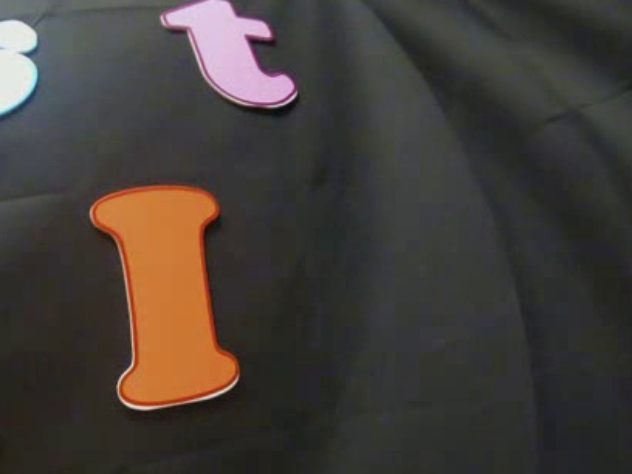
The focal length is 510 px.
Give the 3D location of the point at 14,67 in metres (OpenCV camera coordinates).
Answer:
(-0.408, -0.330, 0.633)

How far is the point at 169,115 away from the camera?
2.286ft

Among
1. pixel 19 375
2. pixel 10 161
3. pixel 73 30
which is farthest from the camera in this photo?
pixel 73 30

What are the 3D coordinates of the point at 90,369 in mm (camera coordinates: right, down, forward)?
(-252, 167, 498)

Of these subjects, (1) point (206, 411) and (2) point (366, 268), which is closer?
(1) point (206, 411)

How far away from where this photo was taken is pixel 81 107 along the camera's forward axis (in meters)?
0.638

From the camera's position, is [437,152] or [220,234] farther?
[437,152]

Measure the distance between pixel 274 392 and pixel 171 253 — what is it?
0.787 ft

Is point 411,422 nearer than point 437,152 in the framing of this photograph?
Yes

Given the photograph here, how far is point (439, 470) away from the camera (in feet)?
2.009

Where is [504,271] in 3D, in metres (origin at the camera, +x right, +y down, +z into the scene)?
(0.317, 0.039, 0.789)

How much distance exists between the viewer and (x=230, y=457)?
555 millimetres

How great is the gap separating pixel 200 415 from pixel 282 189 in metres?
0.377

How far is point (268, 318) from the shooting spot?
2.104 ft

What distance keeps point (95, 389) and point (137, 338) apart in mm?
85

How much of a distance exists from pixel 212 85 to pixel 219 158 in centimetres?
16.6

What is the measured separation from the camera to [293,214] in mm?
719

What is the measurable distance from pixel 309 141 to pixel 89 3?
490 millimetres

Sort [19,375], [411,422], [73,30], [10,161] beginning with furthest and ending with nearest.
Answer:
1. [73,30]
2. [411,422]
3. [10,161]
4. [19,375]

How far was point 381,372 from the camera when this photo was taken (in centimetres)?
64.9

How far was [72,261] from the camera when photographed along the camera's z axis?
531 millimetres

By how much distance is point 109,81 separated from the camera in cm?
68.3

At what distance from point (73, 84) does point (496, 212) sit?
2.298ft
